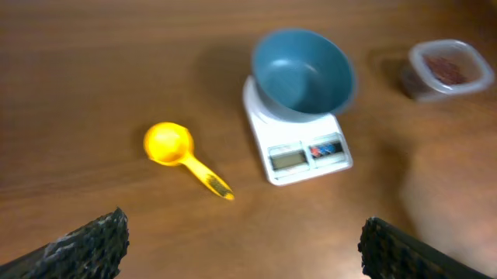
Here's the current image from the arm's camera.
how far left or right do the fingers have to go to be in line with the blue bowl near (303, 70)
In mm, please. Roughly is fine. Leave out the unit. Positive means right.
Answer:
100
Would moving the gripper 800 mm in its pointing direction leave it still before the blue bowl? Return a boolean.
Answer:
False
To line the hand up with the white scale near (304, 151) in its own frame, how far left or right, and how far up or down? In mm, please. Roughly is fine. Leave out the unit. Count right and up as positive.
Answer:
(95, -135)
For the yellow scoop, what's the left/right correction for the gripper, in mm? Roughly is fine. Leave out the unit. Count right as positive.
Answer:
-126
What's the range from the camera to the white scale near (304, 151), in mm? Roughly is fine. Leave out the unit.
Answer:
430
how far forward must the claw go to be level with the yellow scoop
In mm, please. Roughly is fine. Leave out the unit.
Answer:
281
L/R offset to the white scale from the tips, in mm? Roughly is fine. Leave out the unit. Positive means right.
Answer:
95
